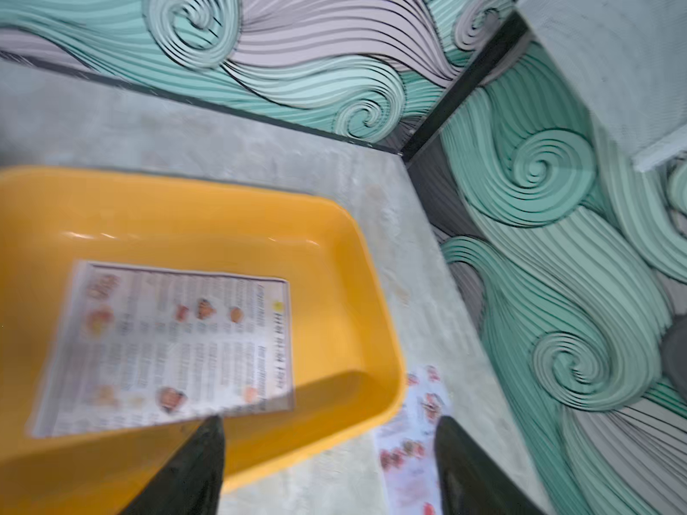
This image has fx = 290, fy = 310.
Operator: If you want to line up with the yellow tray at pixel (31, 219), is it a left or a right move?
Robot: Horizontally, the yellow tray at pixel (31, 219) is offset from the gripper to the left.
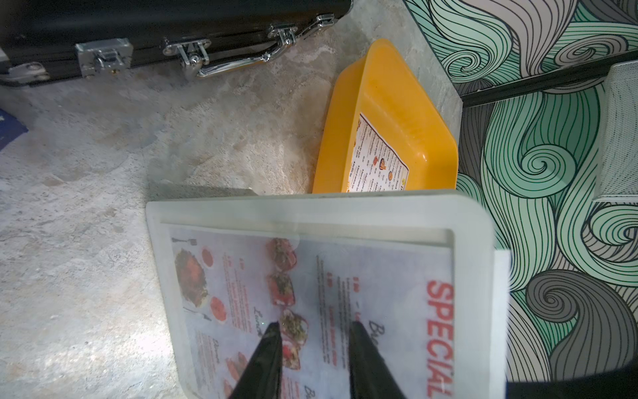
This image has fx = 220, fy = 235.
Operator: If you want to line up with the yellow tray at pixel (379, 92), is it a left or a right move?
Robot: Horizontally, the yellow tray at pixel (379, 92) is offset from the gripper to the right.
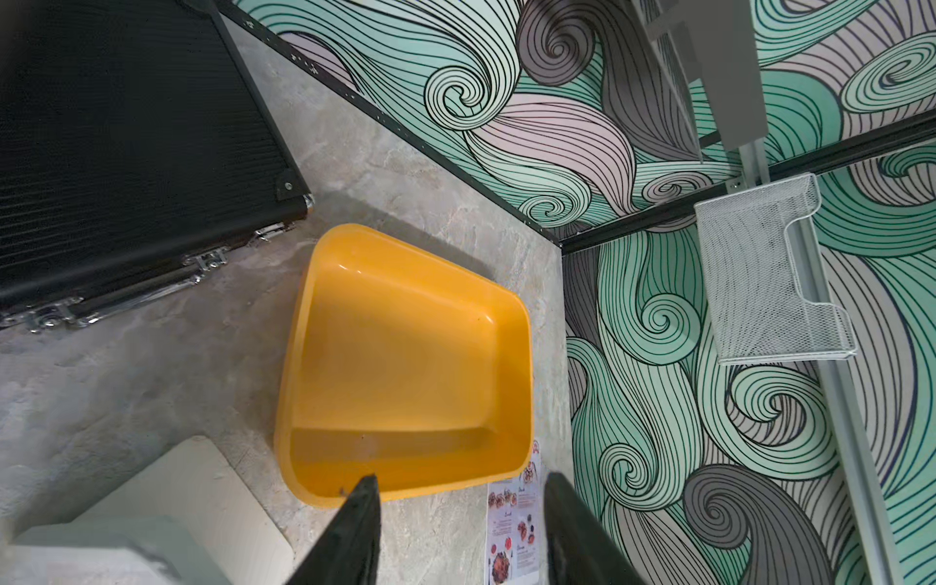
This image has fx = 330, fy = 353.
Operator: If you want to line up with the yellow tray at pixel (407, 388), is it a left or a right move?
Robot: Horizontally, the yellow tray at pixel (407, 388) is offset from the gripper to the left.
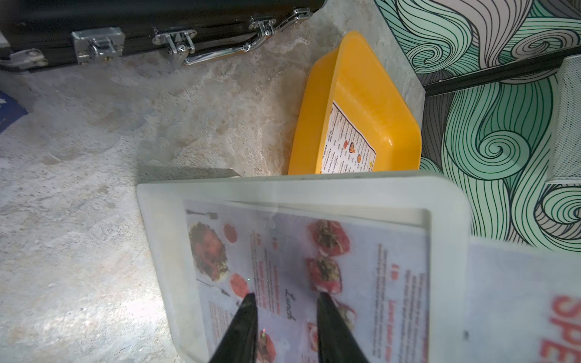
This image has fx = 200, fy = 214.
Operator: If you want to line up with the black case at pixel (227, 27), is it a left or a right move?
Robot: Horizontally, the black case at pixel (227, 27) is offset from the gripper to the left.
